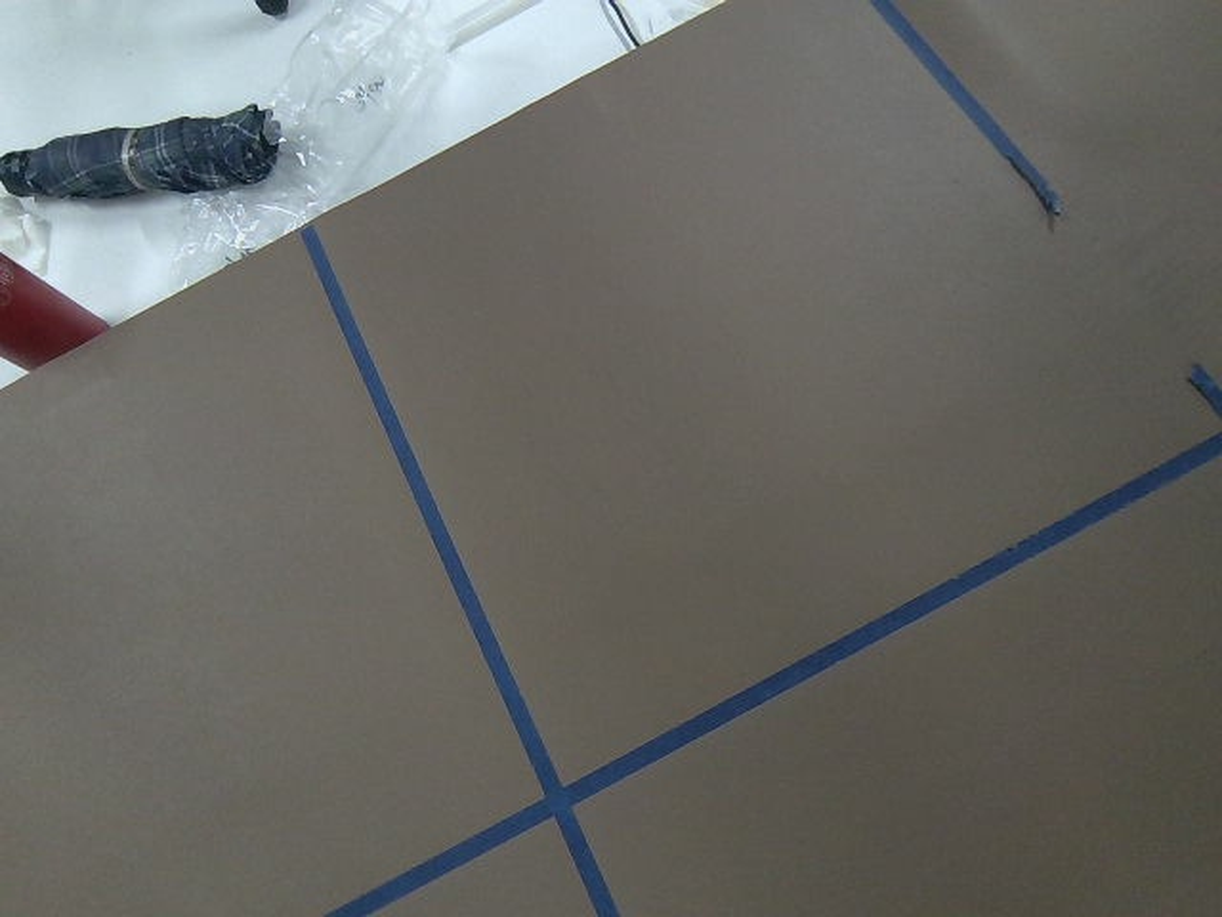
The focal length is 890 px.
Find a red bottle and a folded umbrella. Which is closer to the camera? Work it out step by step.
Red bottle: at (29, 314), depth ≈ 61.7 cm
Folded umbrella: at (136, 148), depth ≈ 71.3 cm
Depths: 61.7 < 71.3
Closer to the camera: red bottle
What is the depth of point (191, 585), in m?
0.53
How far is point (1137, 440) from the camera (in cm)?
46.6
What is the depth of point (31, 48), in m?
0.83
